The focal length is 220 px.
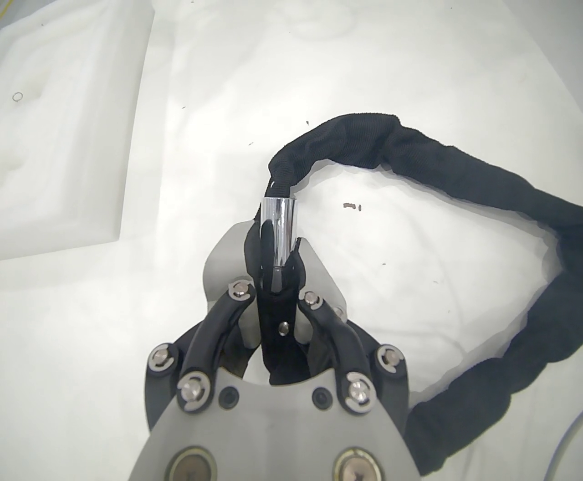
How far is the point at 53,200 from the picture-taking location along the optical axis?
127mm

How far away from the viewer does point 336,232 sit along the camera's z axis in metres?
0.14

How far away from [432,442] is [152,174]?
0.24m

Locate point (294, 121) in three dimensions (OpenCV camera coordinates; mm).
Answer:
(12, -97, 171)

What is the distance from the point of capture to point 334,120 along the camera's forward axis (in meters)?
0.14

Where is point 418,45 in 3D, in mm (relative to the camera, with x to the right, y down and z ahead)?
(124, -176, 177)

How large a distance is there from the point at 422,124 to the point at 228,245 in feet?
0.55

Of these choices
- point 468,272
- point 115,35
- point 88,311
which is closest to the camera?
point 468,272

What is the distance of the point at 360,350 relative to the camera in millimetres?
71

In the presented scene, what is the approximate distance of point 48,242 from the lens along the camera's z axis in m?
0.15

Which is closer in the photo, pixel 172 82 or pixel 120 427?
pixel 120 427

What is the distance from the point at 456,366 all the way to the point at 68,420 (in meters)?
0.25

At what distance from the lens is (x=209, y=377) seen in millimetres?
61

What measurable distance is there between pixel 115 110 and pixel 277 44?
0.16 metres

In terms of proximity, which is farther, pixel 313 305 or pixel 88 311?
pixel 88 311

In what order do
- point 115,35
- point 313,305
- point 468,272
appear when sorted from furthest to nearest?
1. point 115,35
2. point 468,272
3. point 313,305

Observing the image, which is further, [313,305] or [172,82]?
[172,82]

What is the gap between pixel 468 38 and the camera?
0.570 feet

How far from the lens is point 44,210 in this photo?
12.6 cm

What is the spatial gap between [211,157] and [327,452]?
0.599 ft

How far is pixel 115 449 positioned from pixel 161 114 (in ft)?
0.84

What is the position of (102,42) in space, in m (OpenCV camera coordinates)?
(-0.158, -0.181, 0.174)

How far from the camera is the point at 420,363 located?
11.7 centimetres
